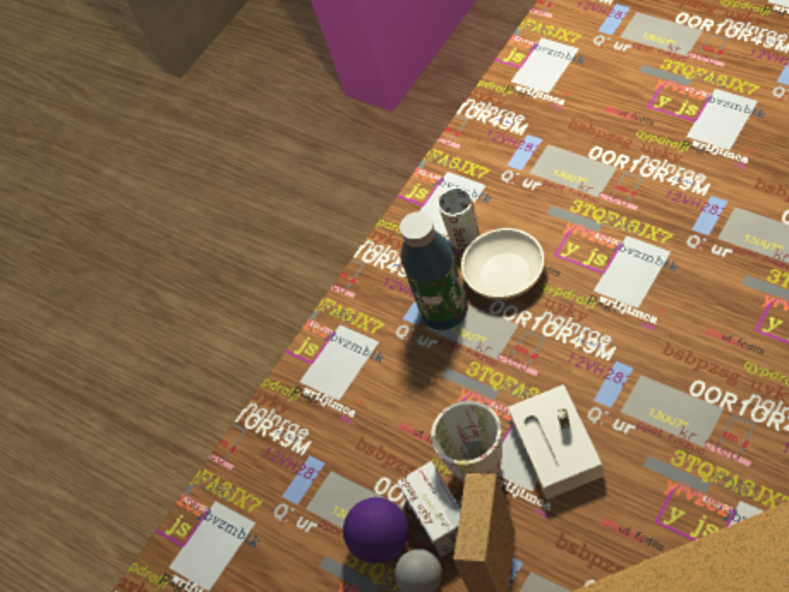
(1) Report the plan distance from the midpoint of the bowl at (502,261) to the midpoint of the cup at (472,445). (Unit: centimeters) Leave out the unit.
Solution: 21
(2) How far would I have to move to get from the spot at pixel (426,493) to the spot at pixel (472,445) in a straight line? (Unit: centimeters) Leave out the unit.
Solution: 7
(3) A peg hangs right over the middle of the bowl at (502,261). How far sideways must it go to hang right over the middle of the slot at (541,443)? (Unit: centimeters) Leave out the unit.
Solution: 21
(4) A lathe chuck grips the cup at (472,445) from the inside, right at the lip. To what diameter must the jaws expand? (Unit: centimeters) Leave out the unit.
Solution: 5
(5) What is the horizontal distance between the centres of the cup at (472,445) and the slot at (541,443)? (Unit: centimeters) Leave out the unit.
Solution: 6
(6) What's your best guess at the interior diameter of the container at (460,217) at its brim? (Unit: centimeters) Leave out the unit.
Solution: 3
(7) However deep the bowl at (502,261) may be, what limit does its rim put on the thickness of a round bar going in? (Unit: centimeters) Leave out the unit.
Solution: 8
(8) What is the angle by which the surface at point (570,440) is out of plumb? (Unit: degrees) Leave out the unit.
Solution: 90
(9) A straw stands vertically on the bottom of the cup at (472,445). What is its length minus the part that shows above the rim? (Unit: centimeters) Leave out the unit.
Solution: 7
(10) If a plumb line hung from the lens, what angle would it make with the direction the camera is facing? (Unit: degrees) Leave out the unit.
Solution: 36
